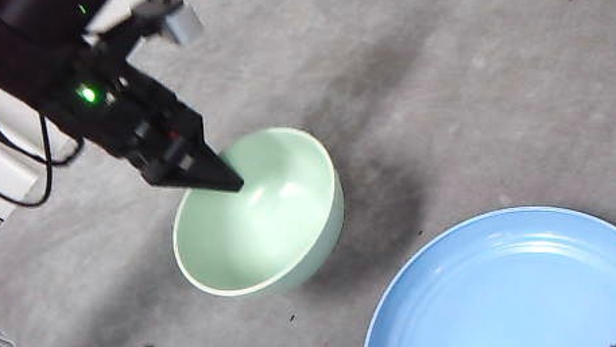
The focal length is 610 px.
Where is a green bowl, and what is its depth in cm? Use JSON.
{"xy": [258, 239], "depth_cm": 48.2}
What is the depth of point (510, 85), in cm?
49.3
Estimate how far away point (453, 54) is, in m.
0.541
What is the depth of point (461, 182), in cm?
46.5
